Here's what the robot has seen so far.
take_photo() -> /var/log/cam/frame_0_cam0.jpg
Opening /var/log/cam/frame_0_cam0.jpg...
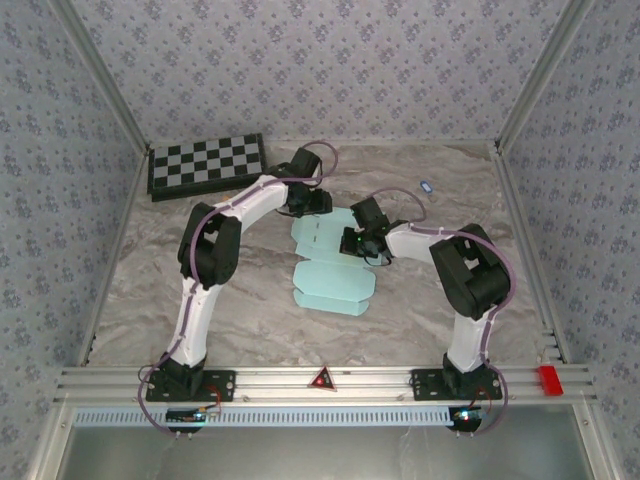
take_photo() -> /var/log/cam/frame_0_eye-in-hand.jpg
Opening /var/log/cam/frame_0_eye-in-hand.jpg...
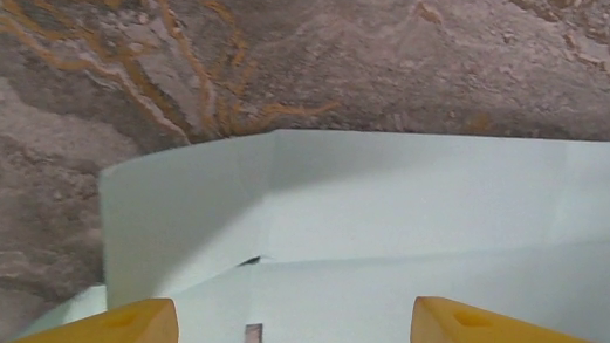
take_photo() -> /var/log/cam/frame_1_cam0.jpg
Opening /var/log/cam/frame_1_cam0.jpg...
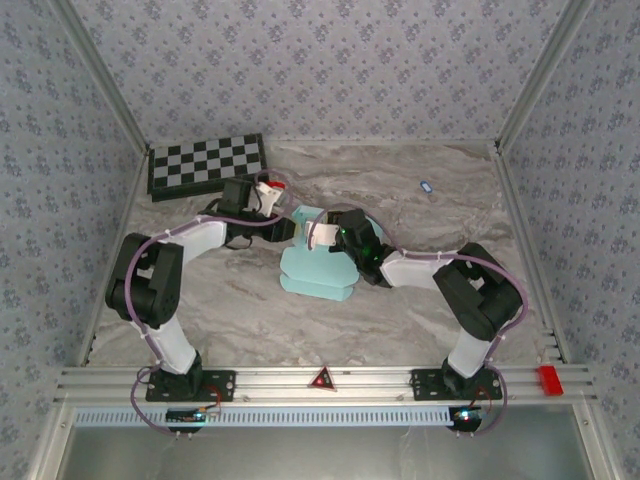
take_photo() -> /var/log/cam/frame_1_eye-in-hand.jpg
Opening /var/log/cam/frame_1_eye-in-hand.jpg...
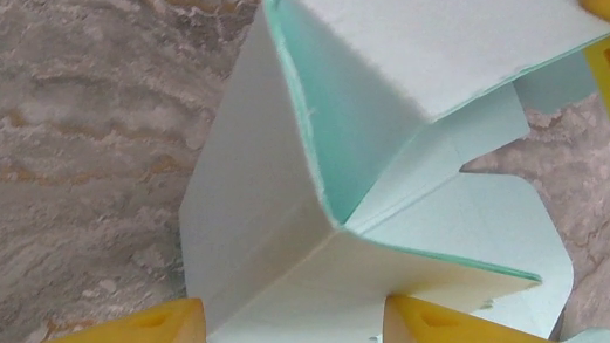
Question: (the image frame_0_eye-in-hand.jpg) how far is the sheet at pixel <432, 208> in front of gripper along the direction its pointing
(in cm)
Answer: 5.2 cm

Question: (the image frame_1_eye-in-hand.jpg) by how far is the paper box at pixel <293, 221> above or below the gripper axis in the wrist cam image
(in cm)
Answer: up by 2.7 cm

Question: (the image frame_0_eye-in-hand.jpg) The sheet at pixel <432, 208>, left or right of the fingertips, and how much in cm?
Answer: right by 4.3 cm

